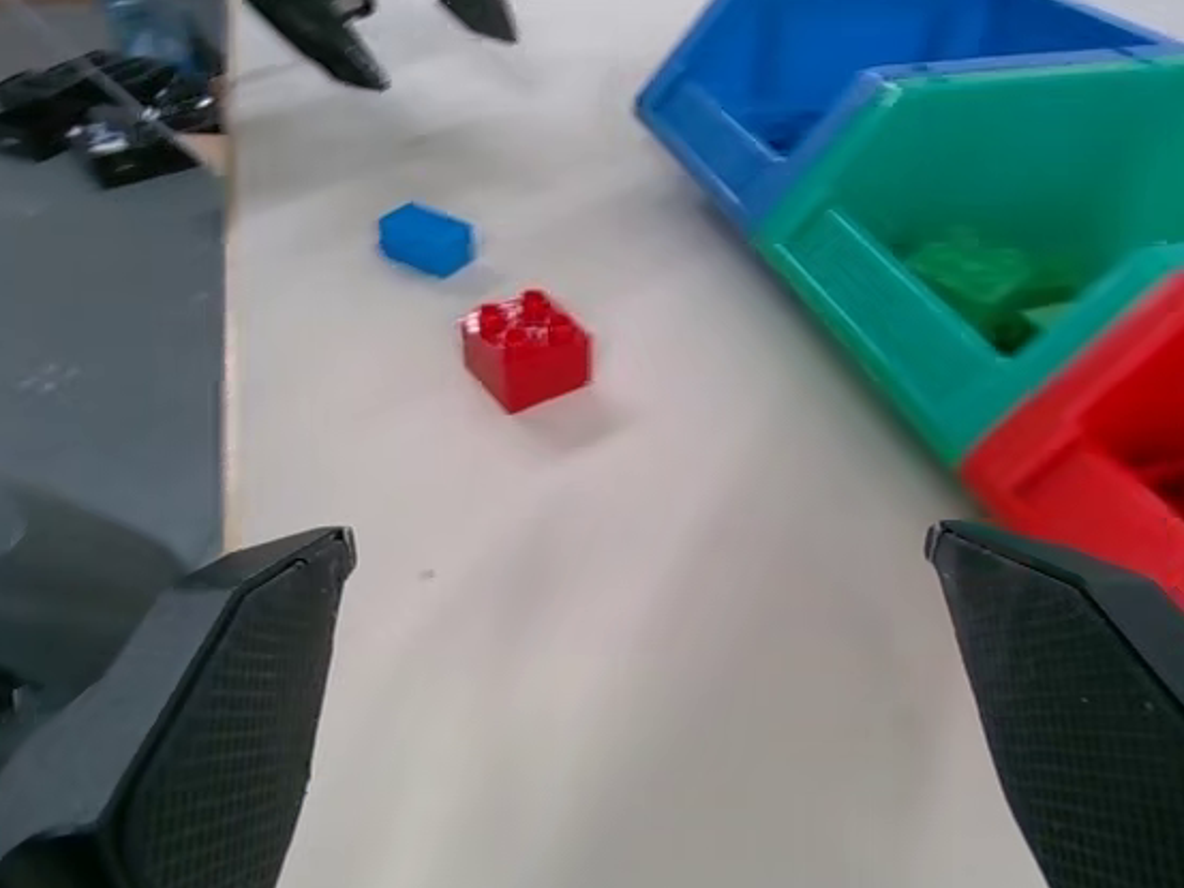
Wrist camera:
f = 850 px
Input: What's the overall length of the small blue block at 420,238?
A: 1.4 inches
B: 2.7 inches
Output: A
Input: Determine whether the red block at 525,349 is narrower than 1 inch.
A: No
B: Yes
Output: A
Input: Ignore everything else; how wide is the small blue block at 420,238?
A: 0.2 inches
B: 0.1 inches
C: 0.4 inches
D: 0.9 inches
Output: D
